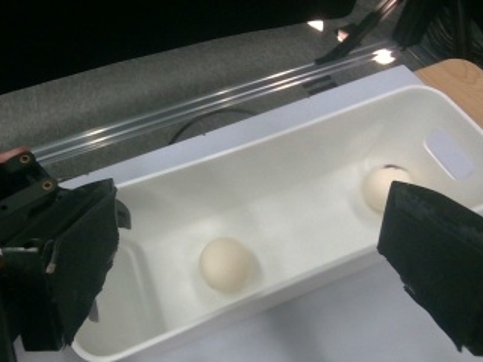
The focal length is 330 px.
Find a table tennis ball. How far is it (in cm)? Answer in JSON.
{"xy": [376, 175], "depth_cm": 30.3}
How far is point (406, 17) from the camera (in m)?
1.214
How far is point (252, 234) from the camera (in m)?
0.292
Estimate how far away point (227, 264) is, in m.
0.264
